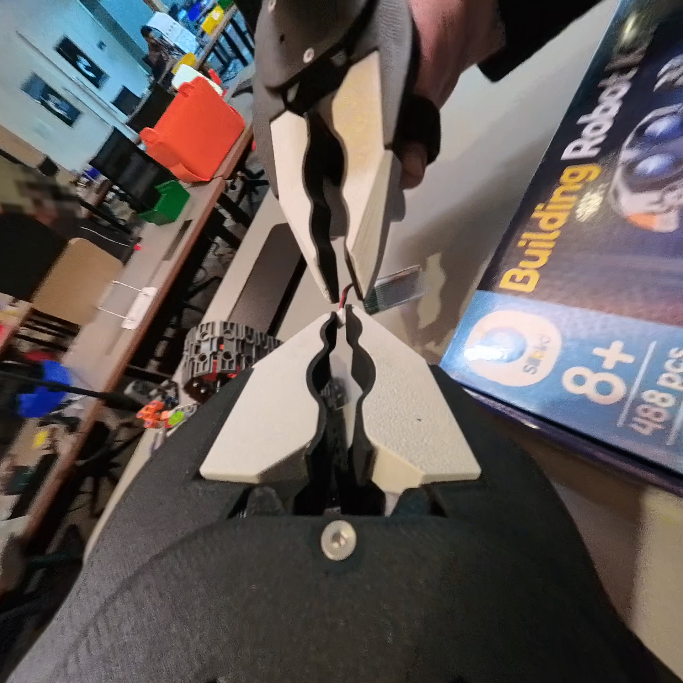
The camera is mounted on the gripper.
Operator: depth of the spot at pixel [632, 595]
No need to be exact.
Robot: approx. 140 mm
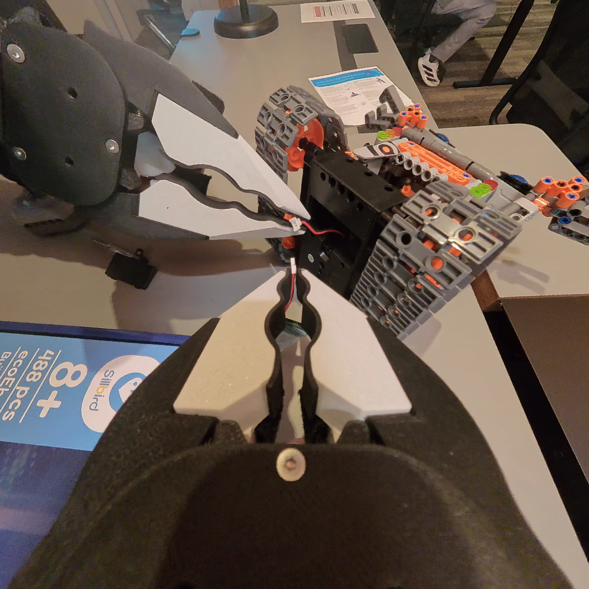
Operator: depth of the blocky tracked model @ [414, 223]
No need to be exact.
Robot: approx. 105 mm
